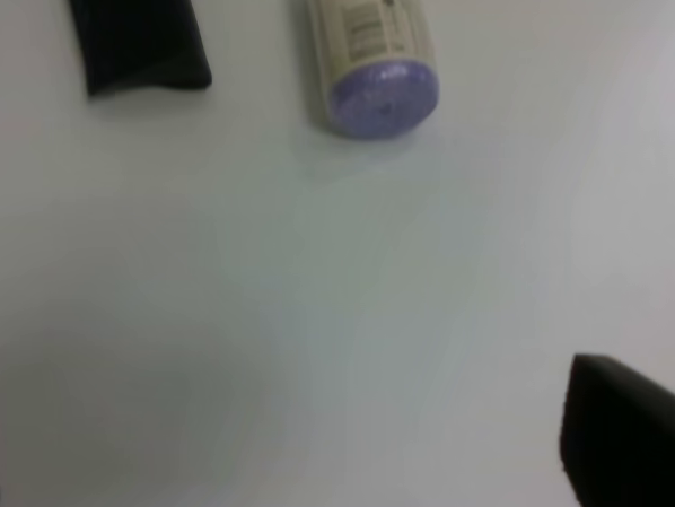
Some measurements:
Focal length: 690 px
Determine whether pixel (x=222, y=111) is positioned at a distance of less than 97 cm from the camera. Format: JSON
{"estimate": true}
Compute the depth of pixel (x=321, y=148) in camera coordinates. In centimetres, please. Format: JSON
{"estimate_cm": 40.6}
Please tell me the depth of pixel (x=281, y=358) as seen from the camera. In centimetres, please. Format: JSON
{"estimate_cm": 36.0}
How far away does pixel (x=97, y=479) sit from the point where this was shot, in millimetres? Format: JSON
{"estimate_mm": 338}
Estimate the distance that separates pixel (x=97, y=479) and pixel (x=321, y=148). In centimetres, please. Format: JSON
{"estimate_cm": 21.3}
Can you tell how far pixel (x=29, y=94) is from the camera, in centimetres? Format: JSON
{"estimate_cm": 41.6}
